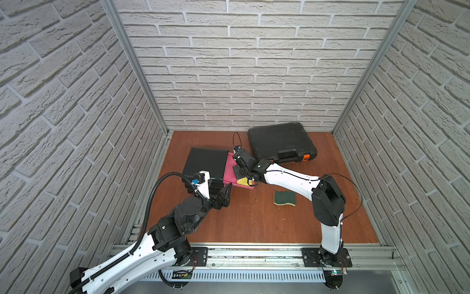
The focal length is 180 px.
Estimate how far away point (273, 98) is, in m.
1.09
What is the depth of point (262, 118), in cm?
120.5
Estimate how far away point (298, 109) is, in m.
1.14
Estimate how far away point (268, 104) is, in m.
1.12
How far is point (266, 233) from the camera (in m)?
0.83
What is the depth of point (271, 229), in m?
0.83
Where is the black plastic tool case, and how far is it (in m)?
(286, 142), 1.076 m
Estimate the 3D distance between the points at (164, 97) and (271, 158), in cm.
73.7
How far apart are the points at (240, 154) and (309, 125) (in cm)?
76.4
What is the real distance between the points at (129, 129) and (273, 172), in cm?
73.0
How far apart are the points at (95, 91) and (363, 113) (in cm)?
126.4
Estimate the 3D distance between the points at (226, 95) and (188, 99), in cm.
23.3
